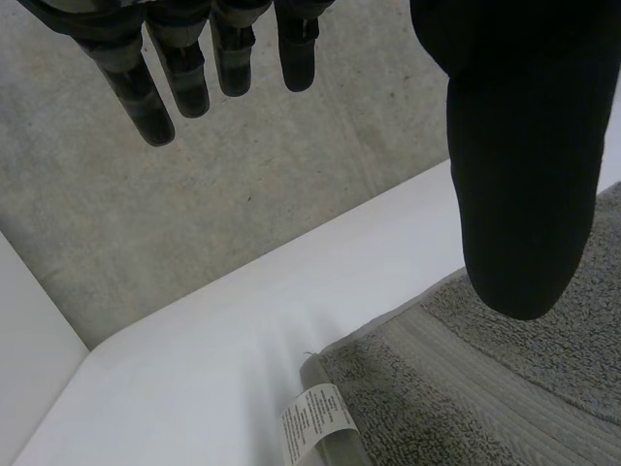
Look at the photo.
What's the distance from my viewpoint to the point at (433, 67), in metres? -> around 0.657 metres
What's the distance from my viewpoint to the point at (182, 328), in metres? -> around 0.495 metres
What's the distance from my viewpoint to the point at (15, 349), in metres? -> around 0.498 metres
What's the distance from my viewpoint to the point at (420, 261), in metres? -> around 0.385 metres
What's the distance from my viewpoint to the point at (146, 252), in metres? -> around 0.592 metres
What's the distance from my viewpoint to the point at (408, 104), in metres? -> around 0.658 metres
Looking at this photo, what's the depth of the point at (137, 207), in metres? -> around 0.576 metres
Distance of the point at (146, 252) relative to the point at (408, 104), in metres? -> around 0.500 metres
